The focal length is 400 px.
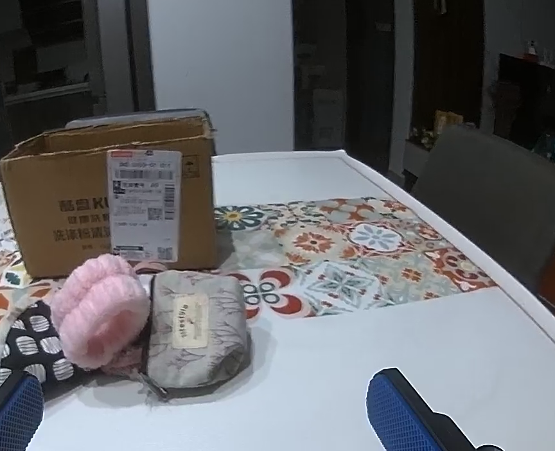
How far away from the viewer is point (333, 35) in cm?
350.8

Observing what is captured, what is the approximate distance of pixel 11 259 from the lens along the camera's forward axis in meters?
0.449

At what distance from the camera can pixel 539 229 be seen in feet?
1.567

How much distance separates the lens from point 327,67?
3.632 meters

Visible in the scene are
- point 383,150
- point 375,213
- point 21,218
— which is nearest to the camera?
point 21,218

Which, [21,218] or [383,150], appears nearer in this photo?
[21,218]

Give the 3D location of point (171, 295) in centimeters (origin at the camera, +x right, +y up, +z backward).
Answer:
(-8.5, -5.6, -30.9)

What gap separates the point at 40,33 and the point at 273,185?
355.5cm

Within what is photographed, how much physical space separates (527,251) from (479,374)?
0.882 ft

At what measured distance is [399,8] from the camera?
2516 mm

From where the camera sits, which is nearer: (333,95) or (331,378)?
(331,378)

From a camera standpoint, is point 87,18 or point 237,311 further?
point 87,18

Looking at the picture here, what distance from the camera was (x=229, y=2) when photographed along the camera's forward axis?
4.733 ft

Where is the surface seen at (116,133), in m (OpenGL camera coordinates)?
(-0.209, 0.126, -0.487)

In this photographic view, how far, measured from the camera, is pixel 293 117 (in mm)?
1710

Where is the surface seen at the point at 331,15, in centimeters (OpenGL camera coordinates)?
(59.2, 201.7, -342.9)

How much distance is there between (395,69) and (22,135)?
3.267 meters

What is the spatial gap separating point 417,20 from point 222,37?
1.621 meters

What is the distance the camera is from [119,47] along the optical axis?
5.013 feet

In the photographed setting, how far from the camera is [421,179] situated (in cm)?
75.6

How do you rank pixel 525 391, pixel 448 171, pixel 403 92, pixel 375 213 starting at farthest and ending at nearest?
pixel 403 92 > pixel 448 171 > pixel 375 213 > pixel 525 391

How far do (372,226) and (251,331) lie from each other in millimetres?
283

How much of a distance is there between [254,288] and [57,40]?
3.734 metres
